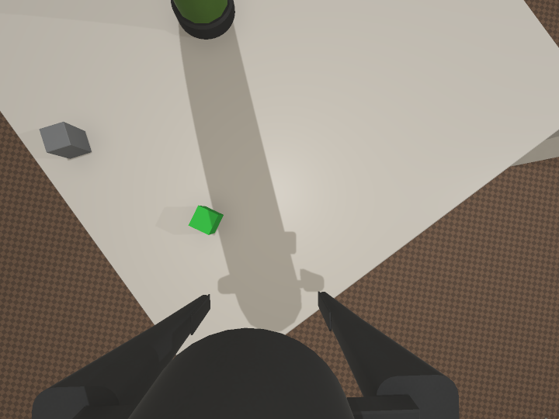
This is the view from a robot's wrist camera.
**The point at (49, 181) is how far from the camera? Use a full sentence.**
The distance between the lens and the point at (49, 181) is 973 millimetres.

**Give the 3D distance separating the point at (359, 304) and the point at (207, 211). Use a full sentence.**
The point at (207, 211) lies at a distance from the point at (359, 304) of about 973 millimetres.

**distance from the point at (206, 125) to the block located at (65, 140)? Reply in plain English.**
Straight-line distance, the point at (206, 125) to the block located at (65, 140): 182 millimetres.

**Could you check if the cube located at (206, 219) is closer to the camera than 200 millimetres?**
Nope.

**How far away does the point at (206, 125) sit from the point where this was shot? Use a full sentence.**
The picture puts the point at (206, 125) at a depth of 315 millimetres.

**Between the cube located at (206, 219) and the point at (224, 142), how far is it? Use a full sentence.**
Measured in 3D, the distance from the point at (224, 142) to the cube located at (206, 219) is 122 millimetres.

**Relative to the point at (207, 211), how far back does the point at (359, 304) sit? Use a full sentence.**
The depth of the point at (359, 304) exceeds that of the point at (207, 211) by 712 millimetres.

